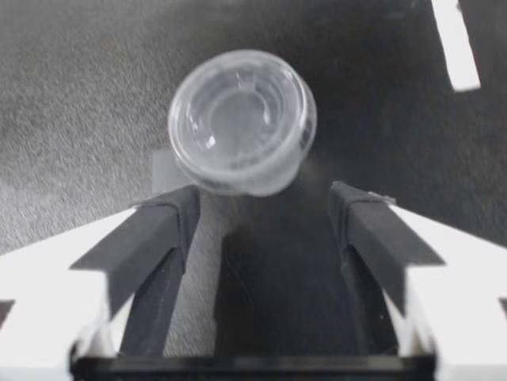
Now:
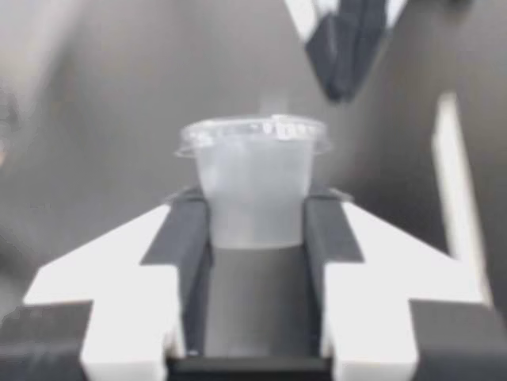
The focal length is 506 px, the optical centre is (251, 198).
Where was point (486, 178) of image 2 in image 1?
out of view
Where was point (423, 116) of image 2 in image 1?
out of view
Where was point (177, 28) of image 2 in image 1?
out of view
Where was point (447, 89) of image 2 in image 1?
out of view
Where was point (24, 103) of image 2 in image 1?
out of view
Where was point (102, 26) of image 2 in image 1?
out of view
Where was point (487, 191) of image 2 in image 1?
out of view
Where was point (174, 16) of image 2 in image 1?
out of view
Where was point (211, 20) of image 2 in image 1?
out of view
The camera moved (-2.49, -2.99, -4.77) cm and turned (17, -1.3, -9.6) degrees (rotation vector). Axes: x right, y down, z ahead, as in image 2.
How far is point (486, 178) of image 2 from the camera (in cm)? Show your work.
In image 1: out of view, so can't triangulate
Depth by eye ≈ 27.0 cm
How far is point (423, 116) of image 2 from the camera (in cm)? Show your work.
In image 1: out of view, so can't triangulate
Depth by eye ≈ 30.7 cm
